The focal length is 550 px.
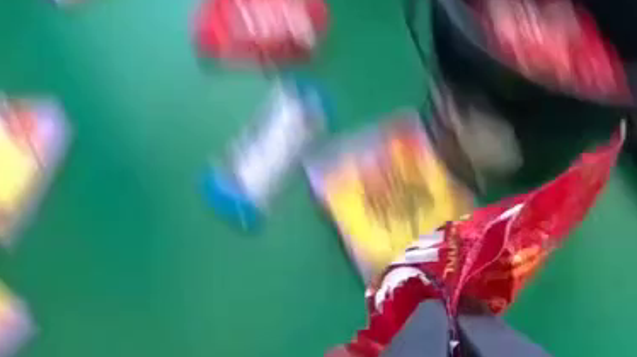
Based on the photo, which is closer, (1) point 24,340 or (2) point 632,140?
(1) point 24,340

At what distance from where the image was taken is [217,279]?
293 millimetres

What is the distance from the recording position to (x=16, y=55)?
37.6 centimetres

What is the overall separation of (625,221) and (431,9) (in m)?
0.17

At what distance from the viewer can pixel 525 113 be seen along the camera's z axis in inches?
9.26

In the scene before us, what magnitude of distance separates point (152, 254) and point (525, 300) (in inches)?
7.80

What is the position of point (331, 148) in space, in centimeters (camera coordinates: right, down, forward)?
(0.9, -1.7, 33.6)

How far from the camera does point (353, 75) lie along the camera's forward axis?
36.8cm

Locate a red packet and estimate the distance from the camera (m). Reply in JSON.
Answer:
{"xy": [487, 254], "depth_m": 0.108}

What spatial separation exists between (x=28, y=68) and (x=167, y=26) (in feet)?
0.28

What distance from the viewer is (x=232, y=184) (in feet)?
1.05

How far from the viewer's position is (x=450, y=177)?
0.31 metres

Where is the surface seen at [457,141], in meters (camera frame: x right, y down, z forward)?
(0.075, -0.020, 0.295)

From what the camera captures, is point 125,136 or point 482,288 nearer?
point 482,288

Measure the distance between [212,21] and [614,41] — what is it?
0.819ft

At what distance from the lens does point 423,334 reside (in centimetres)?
8.3

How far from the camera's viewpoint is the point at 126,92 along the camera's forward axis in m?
0.36

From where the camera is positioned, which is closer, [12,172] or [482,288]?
[482,288]
